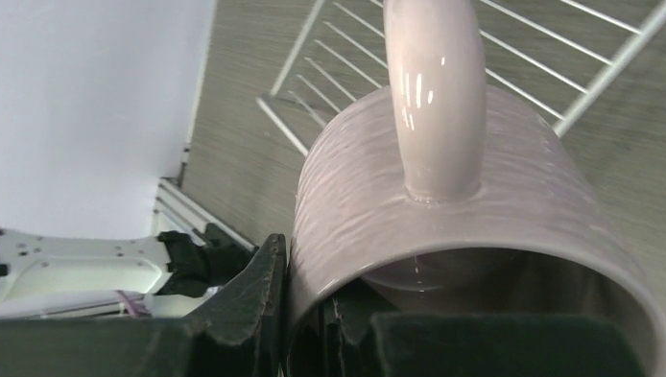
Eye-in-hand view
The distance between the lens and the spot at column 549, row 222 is 9 centimeters.
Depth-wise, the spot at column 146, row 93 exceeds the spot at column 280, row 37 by 16 centimeters.
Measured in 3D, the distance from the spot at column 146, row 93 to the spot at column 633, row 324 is 83 centimeters.
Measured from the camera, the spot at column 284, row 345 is 10 centimeters away.
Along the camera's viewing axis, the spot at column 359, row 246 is 9 centimeters out.
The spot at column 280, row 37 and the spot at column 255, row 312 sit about 60 centimeters from each other.
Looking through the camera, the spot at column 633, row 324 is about 10 centimeters away.
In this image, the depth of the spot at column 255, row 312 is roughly 8 centimeters.
